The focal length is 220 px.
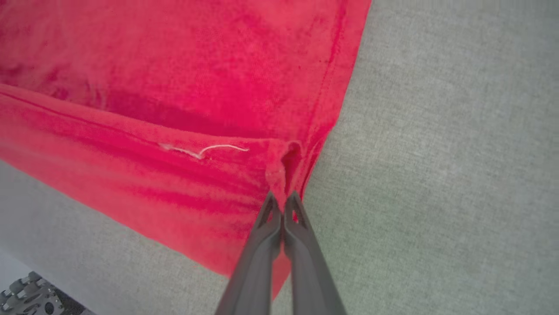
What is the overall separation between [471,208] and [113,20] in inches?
11.60

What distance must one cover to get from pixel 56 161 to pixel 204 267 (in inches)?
5.70

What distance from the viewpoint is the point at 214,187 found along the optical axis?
0.142 meters

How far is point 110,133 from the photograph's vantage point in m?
0.154

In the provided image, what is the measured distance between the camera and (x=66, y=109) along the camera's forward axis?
157 mm

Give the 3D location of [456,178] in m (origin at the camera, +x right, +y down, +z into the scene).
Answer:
(0.112, 0.014, 0.133)

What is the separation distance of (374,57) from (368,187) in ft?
0.290

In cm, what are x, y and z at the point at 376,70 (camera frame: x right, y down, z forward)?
(6.6, -5.9, 14.5)

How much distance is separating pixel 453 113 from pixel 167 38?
208 millimetres

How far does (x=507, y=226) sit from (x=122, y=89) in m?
0.281

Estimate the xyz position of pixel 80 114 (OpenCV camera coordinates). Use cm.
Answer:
(-14.6, -3.1, 15.3)

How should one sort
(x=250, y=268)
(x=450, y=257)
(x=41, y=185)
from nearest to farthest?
(x=250, y=268) < (x=450, y=257) < (x=41, y=185)

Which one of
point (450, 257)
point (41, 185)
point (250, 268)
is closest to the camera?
point (250, 268)

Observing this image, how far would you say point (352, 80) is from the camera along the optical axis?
0.145m

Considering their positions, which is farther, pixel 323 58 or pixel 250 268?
pixel 323 58

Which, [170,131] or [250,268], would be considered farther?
[170,131]

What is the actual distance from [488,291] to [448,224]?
48 mm

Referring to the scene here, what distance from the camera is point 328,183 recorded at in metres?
0.141

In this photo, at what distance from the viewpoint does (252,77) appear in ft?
0.487

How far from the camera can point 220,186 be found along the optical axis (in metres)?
0.141

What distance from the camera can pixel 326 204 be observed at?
0.141 metres

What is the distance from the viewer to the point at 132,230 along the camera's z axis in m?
0.160
